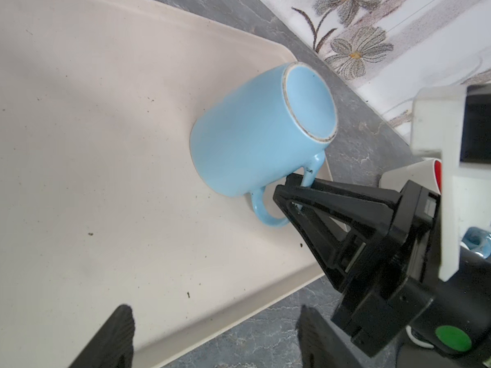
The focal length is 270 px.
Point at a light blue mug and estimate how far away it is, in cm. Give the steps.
Location: (265, 133)
Edges: (227, 195), (309, 67)
Apparent span = sqrt((309 - 227)^2 + (195 - 67)^2) = 152 px
True span: about 11.8 cm
Depth = focal length * true span / apparent span = 270 * 11.8 / 152 = 21.0 cm
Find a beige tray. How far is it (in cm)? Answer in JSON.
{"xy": [42, 211], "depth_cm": 16.7}
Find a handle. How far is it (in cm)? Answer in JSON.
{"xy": [314, 163], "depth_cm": 20.2}
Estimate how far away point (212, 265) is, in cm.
22.8
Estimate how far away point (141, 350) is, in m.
0.179
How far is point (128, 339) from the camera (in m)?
0.088
